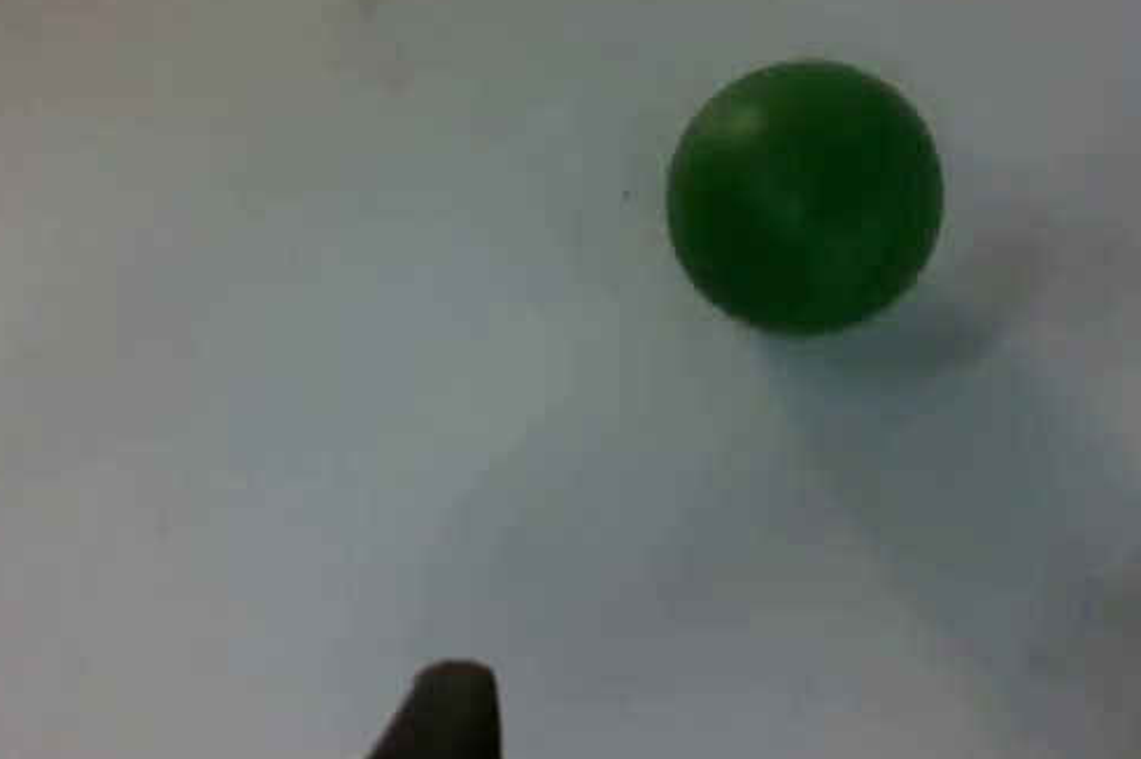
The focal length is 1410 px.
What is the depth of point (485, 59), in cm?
25.7
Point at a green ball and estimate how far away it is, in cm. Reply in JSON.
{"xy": [804, 178], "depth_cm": 20.8}
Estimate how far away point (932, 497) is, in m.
0.240
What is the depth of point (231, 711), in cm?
22.9
